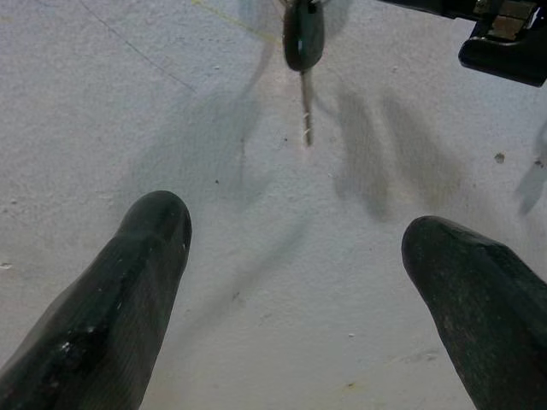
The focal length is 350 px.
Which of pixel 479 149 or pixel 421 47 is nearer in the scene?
pixel 421 47

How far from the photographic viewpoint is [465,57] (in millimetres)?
124

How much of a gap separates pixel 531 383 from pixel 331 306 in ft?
0.76

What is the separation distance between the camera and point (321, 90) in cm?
21.7

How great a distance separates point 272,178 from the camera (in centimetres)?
23.4

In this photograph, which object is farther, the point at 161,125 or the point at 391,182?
the point at 391,182

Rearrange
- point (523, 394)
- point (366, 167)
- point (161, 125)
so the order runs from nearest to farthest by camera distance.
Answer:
1. point (523, 394)
2. point (161, 125)
3. point (366, 167)

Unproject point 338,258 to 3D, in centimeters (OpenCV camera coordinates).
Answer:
(4.6, 4.2, 26.7)

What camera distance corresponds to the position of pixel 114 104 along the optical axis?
0.20 meters

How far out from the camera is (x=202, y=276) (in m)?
0.25

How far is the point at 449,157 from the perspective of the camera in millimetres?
249

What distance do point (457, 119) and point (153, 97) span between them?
201 millimetres

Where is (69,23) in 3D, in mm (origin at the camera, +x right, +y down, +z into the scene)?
(-111, -96, 182)

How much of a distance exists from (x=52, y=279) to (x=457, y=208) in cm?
29.9

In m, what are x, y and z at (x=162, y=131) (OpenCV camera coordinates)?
(-0.070, -0.045, 0.210)

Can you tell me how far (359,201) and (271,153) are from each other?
0.07 m

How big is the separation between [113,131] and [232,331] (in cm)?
17.4

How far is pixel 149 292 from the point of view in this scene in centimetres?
7.1

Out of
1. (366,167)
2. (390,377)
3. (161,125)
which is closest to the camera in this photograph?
(161,125)

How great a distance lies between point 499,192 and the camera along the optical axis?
0.27 m

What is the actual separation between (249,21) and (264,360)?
0.847 feet

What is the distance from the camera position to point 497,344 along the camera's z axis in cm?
6.5

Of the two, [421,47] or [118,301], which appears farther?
[421,47]
